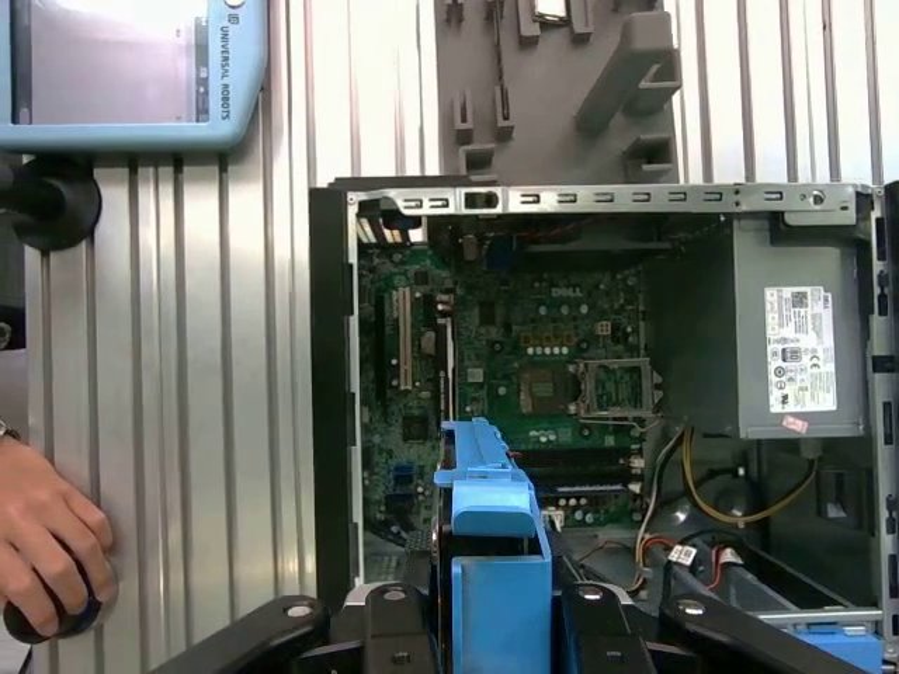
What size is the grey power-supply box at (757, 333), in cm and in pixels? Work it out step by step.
Real span ~ 13.7 cm
Opposite edges: (755, 216), (760, 438)
Span in pixels = sqrt((760 - 755)**2 + (438 - 216)**2) = 222 px
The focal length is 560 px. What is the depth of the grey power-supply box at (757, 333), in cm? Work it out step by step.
Depth = focal length * real span / span in pixels = 560 * 13.7 / 222 = 34.6 cm
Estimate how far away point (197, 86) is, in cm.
46.5
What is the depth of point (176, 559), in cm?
48.7
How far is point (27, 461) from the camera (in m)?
0.464
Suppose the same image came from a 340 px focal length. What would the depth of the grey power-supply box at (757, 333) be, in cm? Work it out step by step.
Depth = focal length * real span / span in pixels = 340 * 13.7 / 222 = 21.0 cm
